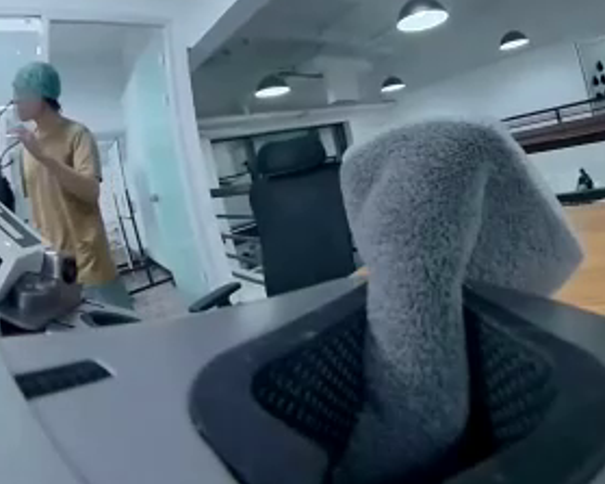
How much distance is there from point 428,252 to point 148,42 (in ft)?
11.157

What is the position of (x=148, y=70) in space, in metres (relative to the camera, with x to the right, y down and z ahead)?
(-1.551, -1.456, 2.879)

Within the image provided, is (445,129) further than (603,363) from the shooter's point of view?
Yes

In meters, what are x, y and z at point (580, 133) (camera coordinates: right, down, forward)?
(0.778, -0.258, 0.673)

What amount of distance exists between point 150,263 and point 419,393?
489.4 centimetres

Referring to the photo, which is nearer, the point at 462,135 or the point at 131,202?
the point at 462,135

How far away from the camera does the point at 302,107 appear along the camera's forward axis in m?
5.204

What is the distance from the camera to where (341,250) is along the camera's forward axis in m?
1.416

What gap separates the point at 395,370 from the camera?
0.331 ft

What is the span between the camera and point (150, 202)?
3.748 m

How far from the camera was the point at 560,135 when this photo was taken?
722 millimetres

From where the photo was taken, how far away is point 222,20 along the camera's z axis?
2.122m

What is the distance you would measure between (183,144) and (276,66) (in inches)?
123.38

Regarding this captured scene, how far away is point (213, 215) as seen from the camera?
2872 millimetres

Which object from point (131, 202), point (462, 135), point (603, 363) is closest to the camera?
point (603, 363)

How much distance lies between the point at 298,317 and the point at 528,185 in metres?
0.080

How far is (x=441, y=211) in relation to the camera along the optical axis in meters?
0.090

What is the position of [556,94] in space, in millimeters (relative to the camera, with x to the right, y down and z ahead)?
(3796, -2037, 3587)

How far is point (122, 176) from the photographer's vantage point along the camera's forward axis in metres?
4.246

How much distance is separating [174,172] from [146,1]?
4.652ft

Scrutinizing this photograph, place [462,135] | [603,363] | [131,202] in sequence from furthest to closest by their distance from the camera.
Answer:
[131,202], [462,135], [603,363]

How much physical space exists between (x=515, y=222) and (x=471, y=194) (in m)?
0.022

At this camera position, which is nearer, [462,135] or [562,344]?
[562,344]
